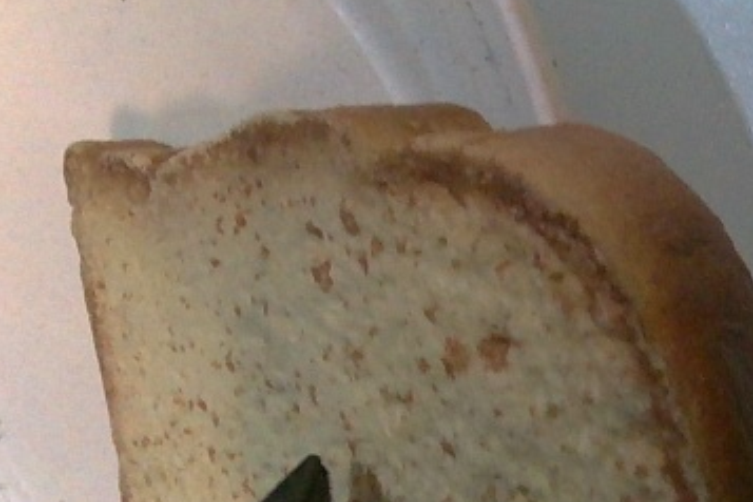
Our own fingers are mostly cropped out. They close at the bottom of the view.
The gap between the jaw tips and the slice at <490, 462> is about 1.8 cm.
